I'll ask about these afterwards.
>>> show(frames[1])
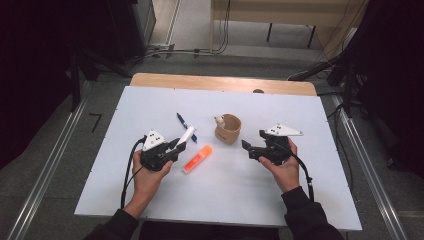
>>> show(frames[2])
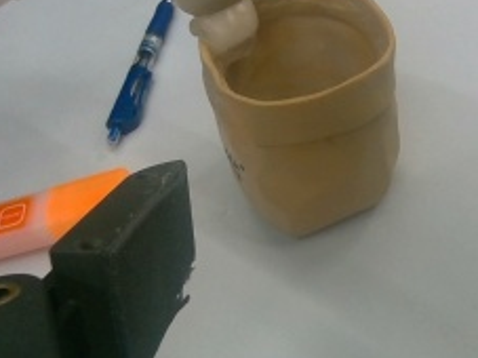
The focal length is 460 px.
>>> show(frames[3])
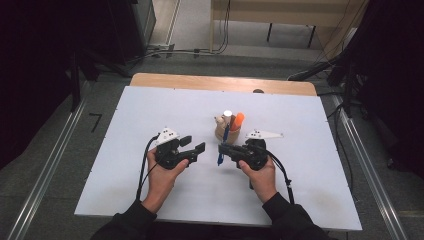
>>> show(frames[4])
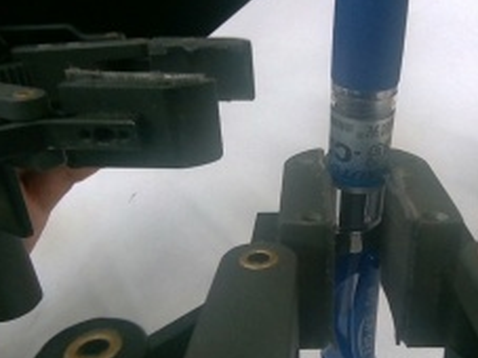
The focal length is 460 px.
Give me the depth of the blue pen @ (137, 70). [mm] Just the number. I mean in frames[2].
289
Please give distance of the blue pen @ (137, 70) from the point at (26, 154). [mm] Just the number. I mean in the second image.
77
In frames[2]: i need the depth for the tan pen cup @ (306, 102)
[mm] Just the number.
136
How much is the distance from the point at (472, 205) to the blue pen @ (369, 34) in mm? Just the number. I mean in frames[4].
147
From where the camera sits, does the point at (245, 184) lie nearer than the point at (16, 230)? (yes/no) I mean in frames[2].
Yes.
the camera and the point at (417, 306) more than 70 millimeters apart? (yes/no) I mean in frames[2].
Yes.
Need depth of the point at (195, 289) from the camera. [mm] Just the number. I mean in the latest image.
245
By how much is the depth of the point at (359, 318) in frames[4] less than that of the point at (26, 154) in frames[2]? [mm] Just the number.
176
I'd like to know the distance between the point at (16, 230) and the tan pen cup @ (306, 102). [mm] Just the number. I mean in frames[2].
147
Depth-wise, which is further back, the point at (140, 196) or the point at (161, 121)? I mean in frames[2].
point at (161, 121)
